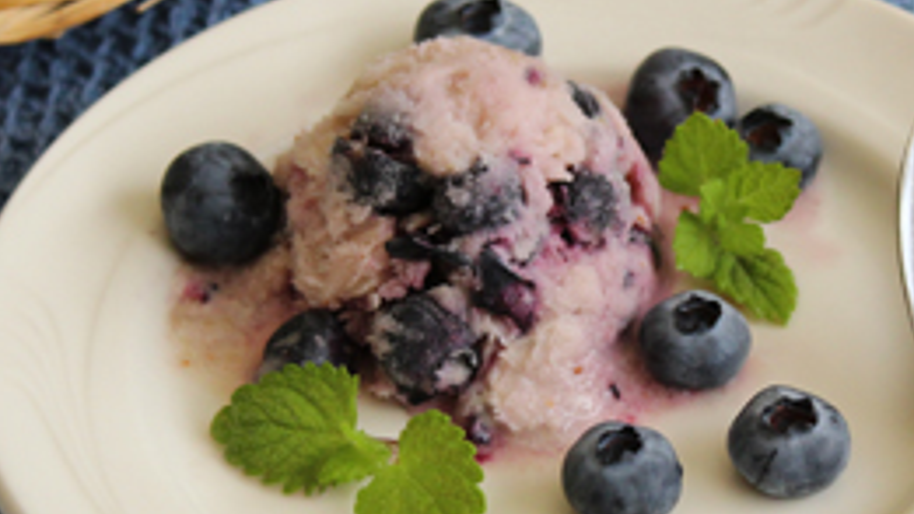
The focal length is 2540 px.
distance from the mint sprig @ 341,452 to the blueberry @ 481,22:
79 millimeters
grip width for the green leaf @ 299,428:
17 millimeters
